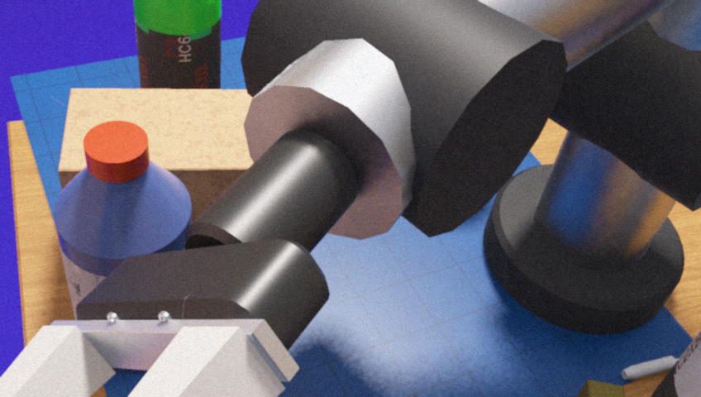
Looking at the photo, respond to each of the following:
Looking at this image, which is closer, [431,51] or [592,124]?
[431,51]

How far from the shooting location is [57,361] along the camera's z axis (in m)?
0.280

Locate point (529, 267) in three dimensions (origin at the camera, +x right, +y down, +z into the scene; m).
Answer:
(0.116, 0.045, 0.514)

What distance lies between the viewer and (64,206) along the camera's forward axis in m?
0.398

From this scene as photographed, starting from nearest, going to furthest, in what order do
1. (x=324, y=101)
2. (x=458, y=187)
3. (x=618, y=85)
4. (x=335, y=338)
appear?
1. (x=324, y=101)
2. (x=458, y=187)
3. (x=618, y=85)
4. (x=335, y=338)

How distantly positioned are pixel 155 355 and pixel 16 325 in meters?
1.157

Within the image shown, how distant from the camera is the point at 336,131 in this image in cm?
31.0

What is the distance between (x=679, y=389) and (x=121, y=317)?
32.9cm

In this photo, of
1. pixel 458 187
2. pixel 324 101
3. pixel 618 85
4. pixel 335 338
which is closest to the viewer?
pixel 324 101

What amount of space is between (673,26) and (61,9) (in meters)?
1.770

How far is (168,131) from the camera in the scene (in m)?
0.467

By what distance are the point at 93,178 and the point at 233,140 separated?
104 millimetres

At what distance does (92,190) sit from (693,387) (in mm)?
337

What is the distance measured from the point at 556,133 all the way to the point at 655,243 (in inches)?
6.17

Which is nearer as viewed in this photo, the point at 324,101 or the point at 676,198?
the point at 324,101

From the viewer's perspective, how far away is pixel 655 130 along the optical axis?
0.417 metres

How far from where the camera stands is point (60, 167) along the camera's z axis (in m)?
0.437

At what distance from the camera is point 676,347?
1.732ft

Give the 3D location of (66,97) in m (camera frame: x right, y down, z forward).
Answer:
(-0.222, -0.079, 0.623)

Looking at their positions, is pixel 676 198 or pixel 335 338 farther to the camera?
pixel 335 338

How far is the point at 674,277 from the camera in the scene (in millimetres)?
524

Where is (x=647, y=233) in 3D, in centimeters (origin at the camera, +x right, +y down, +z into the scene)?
(18.6, 2.2, 49.9)

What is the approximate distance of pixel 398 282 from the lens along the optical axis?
0.537 metres
